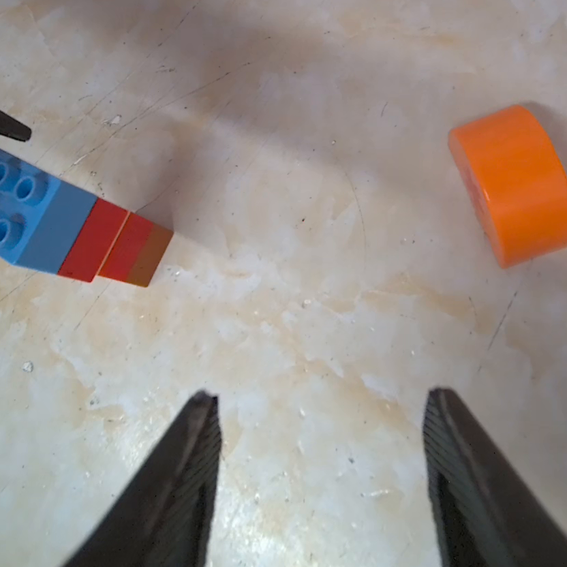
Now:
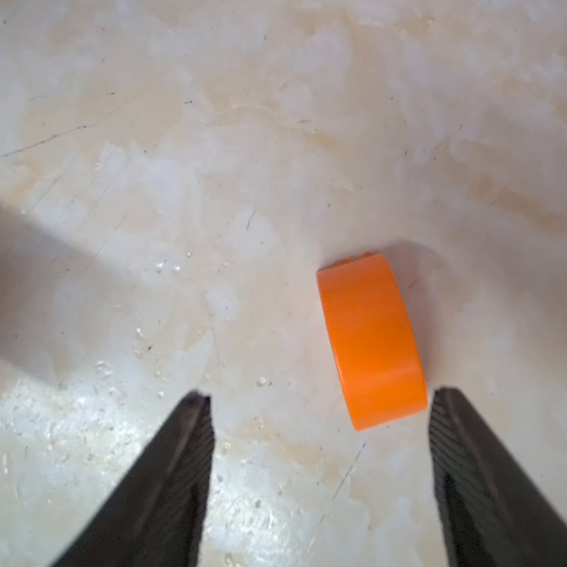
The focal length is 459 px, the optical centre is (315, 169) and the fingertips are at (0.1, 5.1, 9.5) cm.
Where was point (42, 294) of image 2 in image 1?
[217, 186]
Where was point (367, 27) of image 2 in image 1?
out of view
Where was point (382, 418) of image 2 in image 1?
[532, 254]
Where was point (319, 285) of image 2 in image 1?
[451, 147]
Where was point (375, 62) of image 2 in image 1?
out of view
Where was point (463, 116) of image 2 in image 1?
out of view
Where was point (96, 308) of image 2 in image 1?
[259, 192]
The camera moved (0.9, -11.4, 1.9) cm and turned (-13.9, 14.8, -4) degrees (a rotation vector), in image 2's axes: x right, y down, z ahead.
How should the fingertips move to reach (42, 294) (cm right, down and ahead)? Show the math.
In image 1: (217, 186)
Lens distortion: small
Without the rotation = (217, 186) rotated by (13.9, -14.8, 4) degrees = (81, 56)
Disparity in y = 56 − 294 = -238 px
Pixels from centre = 56 − 169 = -113 px
Depth = (focal length × move down − pixels from centre × move ahead) / disparity = (459 × (-11.4) − (-113) × 1.9) / (-238) = (-5232.6 − (-214.7)) / (-238) = -5017.9 / (-238) = 21.1 cm
Right of the camera ≈ -12.6 cm
Down from the camera ≈ 5.4 cm
From the fingertips = (right, down, depth) − fingertips = (-12.6, 5.4, 21.1) − (0.1, 5.1, 9.5) = (-12.7, 0.3, 11.6) cm
Would closing now pinch that exact spot? no
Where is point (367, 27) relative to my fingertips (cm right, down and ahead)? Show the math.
In image 1: out of view, so can't triangulate
Estimated depth ≈ 23.4 cm
Right of the camera ≈ 2.7 cm
Down from the camera ≈ -6.7 cm
From the fingertips = (right, down, depth) − fingertips = (2.7, -6.7, 23.4) − (0.1, 5.1, 9.5) = (2.6, -11.8, 13.9) cm
Would closing now pinch that exact spot? no
